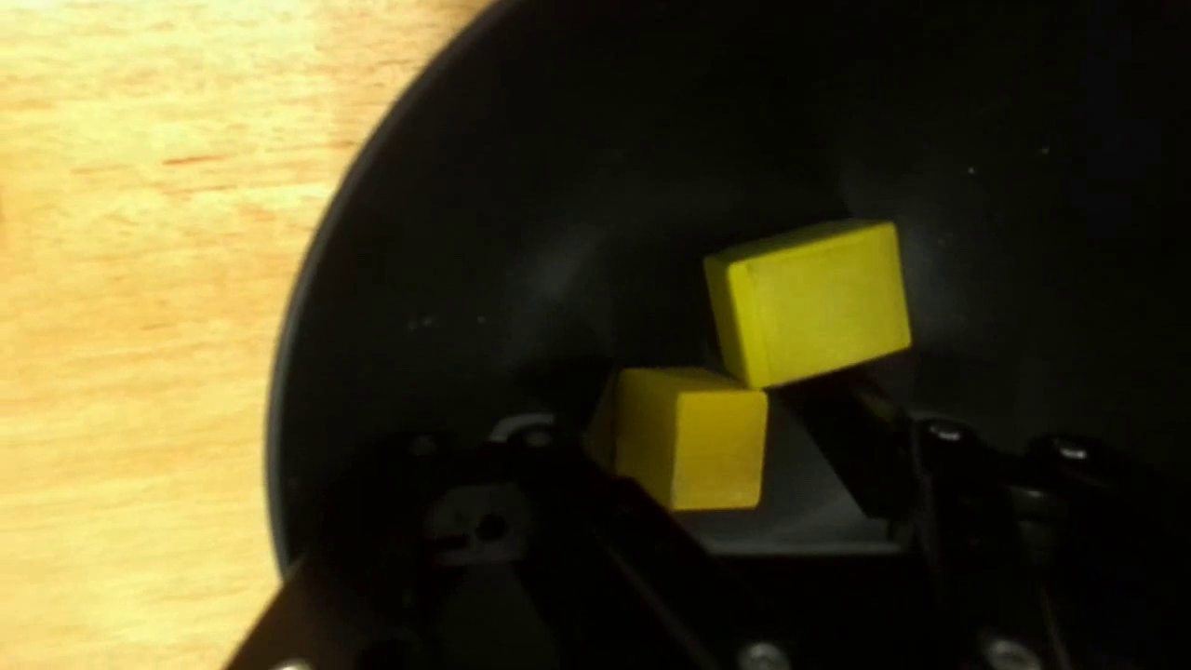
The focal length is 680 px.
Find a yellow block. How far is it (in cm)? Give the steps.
Pixel: (808, 294)
Edges: (716, 326), (900, 277)
Apparent size = √((900 − 716)² + (326 − 277)²) = 190 px
Actual size ≈ 4.0 cm
Depth = focal length × actual size ÷ apparent size = 680 × 4.0 ÷ 190 = 14.3 cm
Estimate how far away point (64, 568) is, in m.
0.165
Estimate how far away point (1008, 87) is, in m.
0.133
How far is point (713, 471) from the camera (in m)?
0.141
